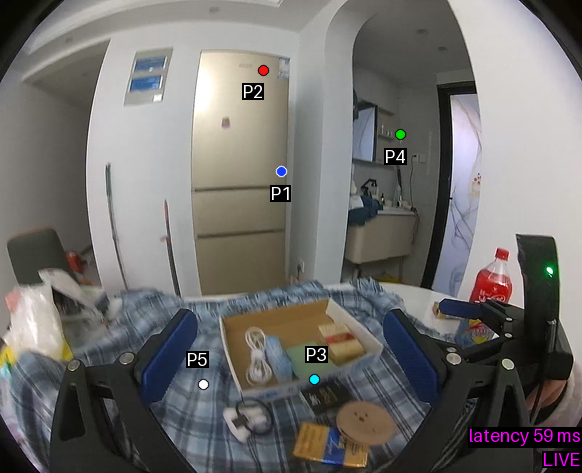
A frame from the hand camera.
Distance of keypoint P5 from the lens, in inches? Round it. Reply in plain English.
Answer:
Close to 11 in.
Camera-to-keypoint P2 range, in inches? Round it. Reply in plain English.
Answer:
38 in, roughly.
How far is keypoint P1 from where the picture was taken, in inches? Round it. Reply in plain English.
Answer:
Estimated at 47 in.
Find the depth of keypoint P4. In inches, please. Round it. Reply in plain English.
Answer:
79 in from the camera.
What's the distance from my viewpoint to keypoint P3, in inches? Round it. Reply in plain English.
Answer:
It's roughly 11 in from the lens.
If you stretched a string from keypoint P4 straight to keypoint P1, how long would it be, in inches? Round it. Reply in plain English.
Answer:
Estimated: 67 in.
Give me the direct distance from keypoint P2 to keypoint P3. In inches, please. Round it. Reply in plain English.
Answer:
Best guess: 54 in.
